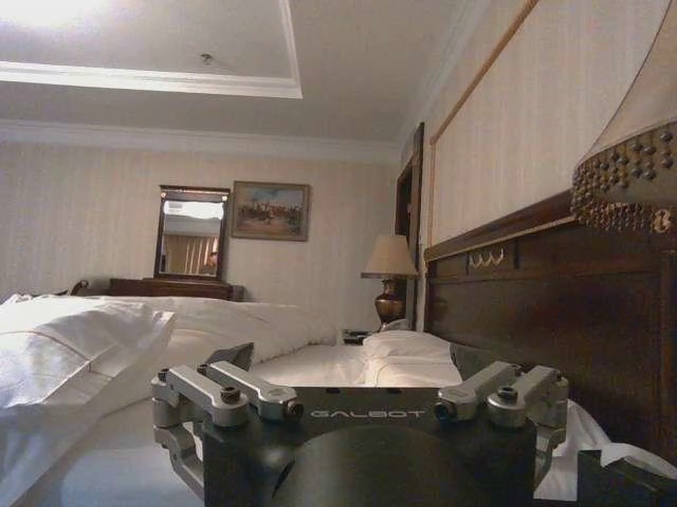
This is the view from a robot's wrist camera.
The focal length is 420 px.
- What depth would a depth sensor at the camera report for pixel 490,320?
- 1.49 meters.
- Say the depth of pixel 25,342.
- 0.72 meters.
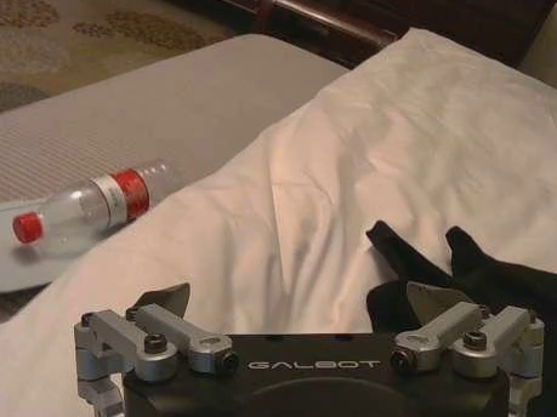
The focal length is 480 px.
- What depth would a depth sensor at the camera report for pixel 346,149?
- 0.57 meters.
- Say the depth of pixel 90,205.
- 0.55 meters.
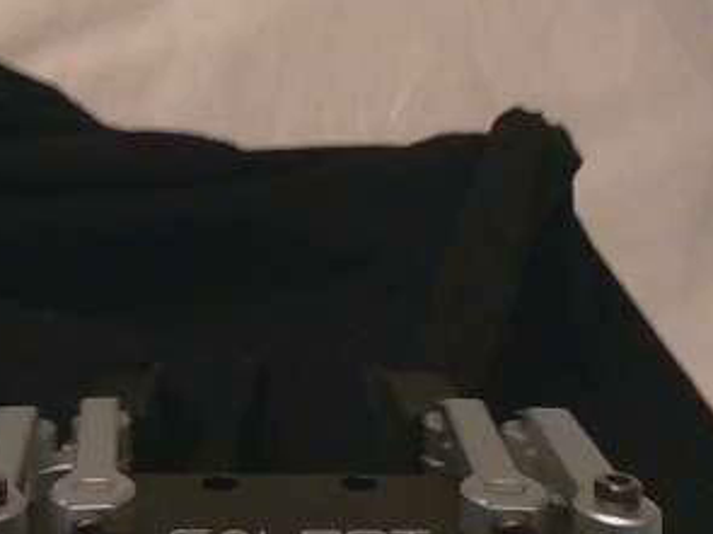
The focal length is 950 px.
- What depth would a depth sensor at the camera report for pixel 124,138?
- 0.27 meters.
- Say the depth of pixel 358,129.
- 0.34 meters.
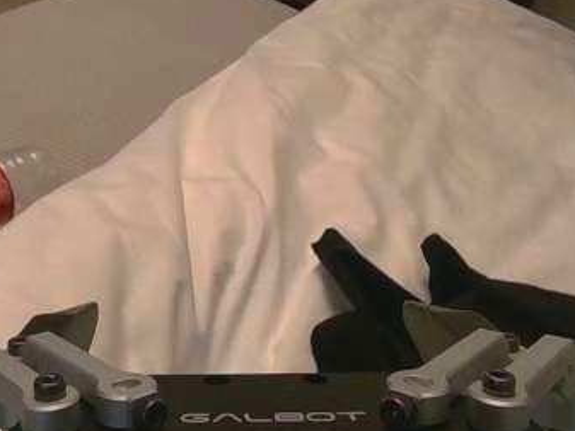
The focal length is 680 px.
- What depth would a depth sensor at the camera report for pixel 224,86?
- 0.68 meters.
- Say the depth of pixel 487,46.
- 1.08 meters.
